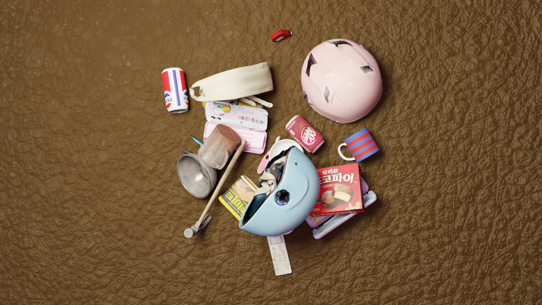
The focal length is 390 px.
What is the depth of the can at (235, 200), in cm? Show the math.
Edges: (228, 210), (254, 184)
Actual size ≈ 11.4 cm
Apparent size = sqrt((254 - 228)^2 + (210 - 184)^2) = 37 px
Distance = focal length * actual size / apparent size = 390 * 11.4 / 37 = 120.2 cm
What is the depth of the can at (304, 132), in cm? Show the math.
Edges: (290, 119), (319, 147)
Actual size ≈ 12.1 cm
Apparent size = sqrt((319 - 290)^2 + (147 - 119)^2) = 40 px
Distance = focal length * actual size / apparent size = 390 * 12.1 / 40 = 118.0 cm
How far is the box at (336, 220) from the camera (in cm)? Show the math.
Edges: (312, 235), (372, 190)
Actual size ≈ 21.5 cm
Apparent size = sqrt((372 - 312)^2 + (235 - 190)^2) = 75 px
Distance = focal length * actual size / apparent size = 390 * 21.5 / 75 = 111.8 cm
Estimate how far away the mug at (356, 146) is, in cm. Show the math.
Edges: (340, 157), (373, 138)
Actual size ≈ 10.9 cm
Apparent size = sqrt((373 - 340)^2 + (157 - 138)^2) = 38 px
Distance = focal length * actual size / apparent size = 390 * 10.9 / 38 = 111.9 cm
